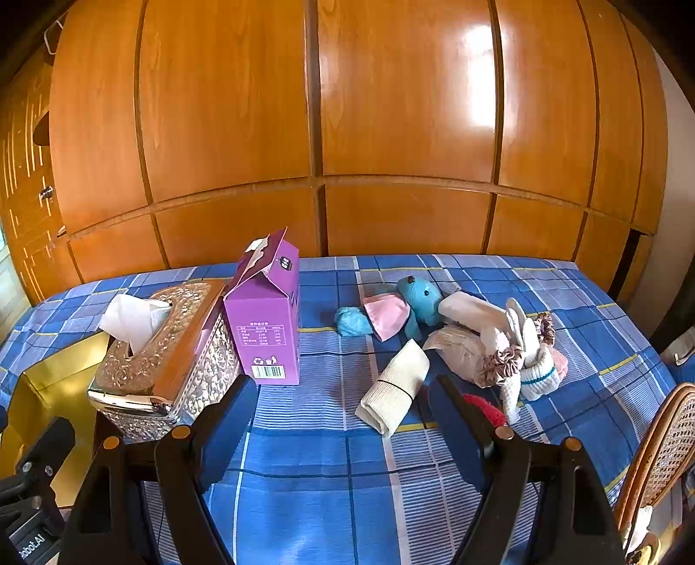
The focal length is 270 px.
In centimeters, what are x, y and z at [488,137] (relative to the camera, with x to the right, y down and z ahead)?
(31.2, -34.9, 42.0)

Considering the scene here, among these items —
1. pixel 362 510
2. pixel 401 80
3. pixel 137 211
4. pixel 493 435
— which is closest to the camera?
pixel 493 435

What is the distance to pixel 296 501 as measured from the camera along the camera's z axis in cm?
17.5

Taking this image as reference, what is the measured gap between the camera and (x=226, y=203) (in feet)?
1.575

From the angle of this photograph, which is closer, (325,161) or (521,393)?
(521,393)

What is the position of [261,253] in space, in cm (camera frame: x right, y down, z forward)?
(-7.4, -4.7, 24.1)

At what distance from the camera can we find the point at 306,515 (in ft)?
0.541

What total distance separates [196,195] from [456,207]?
21.81 inches

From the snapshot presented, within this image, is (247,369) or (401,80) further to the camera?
(401,80)

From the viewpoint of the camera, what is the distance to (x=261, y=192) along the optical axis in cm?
47.7

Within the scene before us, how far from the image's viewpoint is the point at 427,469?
0.196 metres

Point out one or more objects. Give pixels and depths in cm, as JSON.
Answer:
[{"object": "soft toys", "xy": [423, 298], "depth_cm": 34.3}]

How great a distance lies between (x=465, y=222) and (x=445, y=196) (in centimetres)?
8.2

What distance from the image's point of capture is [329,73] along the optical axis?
1.143ft

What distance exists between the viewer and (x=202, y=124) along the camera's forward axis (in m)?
0.378

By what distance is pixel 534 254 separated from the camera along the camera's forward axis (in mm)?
582

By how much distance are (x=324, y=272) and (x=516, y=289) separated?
373 mm

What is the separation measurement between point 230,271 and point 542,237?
774 millimetres
